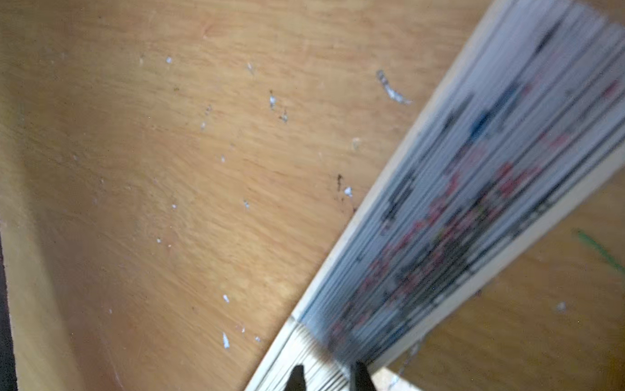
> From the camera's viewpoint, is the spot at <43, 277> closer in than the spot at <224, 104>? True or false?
False
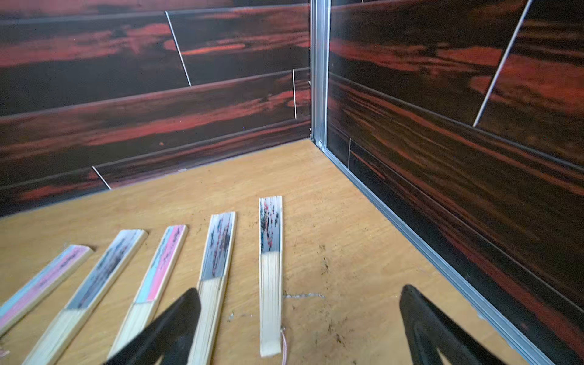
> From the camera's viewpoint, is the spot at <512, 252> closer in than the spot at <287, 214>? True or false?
True
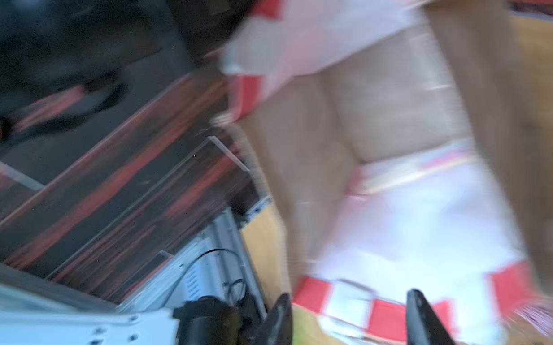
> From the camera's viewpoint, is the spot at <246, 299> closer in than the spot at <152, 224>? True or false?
True
